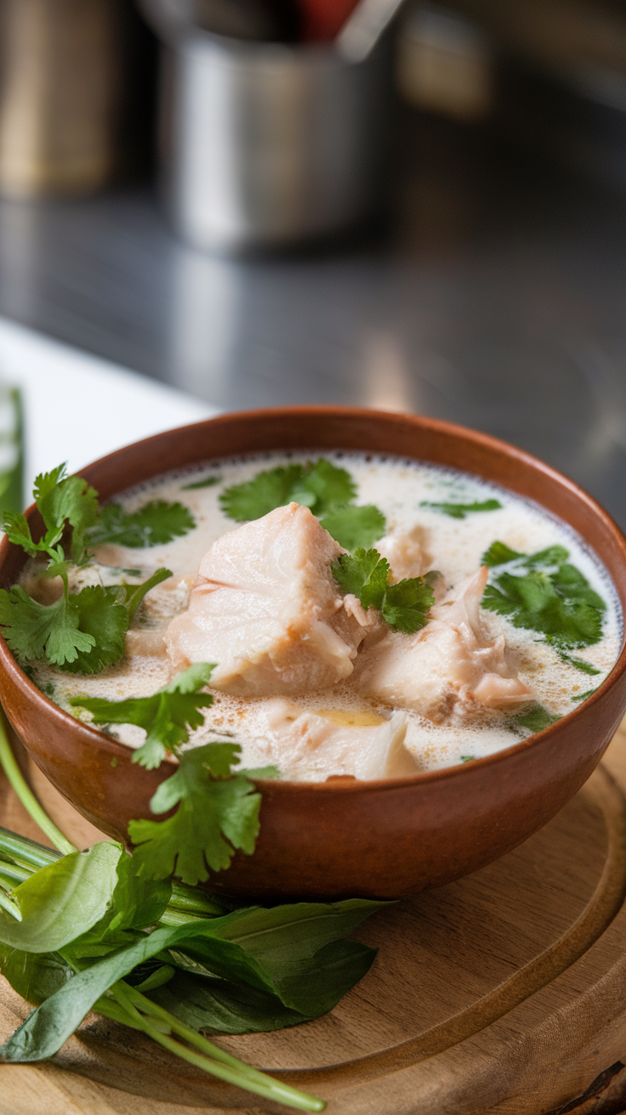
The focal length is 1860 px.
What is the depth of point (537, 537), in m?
0.502
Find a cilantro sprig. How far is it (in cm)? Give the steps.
Location: (311, 495)
Edges: (226, 489), (384, 517)
Size in the image = sqrt((384 - 226)^2 + (517 - 489)^2) = 160 px
Actual size ≈ 4.4 cm
Depth = focal length * actual size / size in the image = 1860 * 4.4 / 160 = 51.2 cm
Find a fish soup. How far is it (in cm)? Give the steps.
Location: (358, 614)
Edges: (24, 578), (617, 627)
Size in the image = sqrt((617 - 24)^2 + (627 - 578)^2) = 595 px
Actual size ≈ 14.2 cm
Depth = focal length * actual size / size in the image = 1860 * 14.2 / 595 = 44.4 cm
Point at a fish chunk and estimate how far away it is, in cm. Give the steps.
Location: (270, 610)
Edges: (214, 686), (326, 532)
Size in the image = sqrt((326 - 214)^2 + (686 - 532)^2) = 190 px
Actual size ≈ 4.5 cm
Depth = focal length * actual size / size in the image = 1860 * 4.5 / 190 = 44.1 cm
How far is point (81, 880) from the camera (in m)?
0.421
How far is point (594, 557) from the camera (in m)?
0.492
